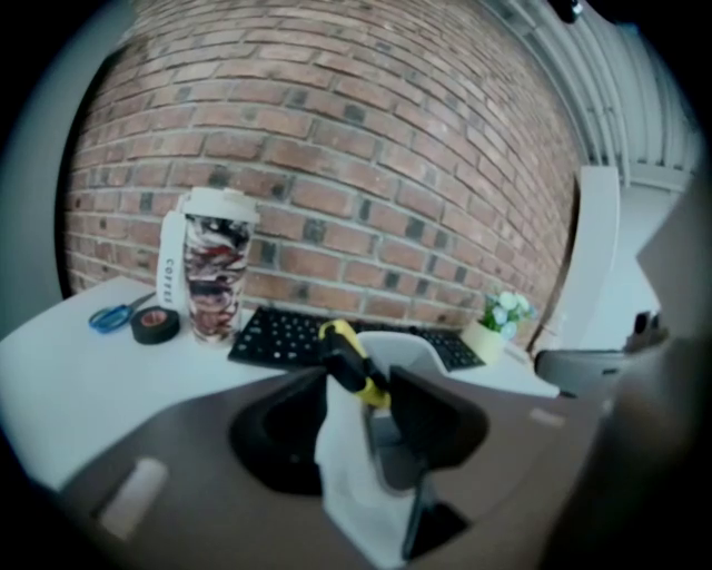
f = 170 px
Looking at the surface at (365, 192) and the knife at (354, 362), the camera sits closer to the knife at (354, 362).
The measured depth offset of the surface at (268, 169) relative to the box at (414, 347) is 57 mm.
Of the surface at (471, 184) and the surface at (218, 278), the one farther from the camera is the surface at (471, 184).
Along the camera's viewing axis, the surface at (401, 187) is 287 mm out.
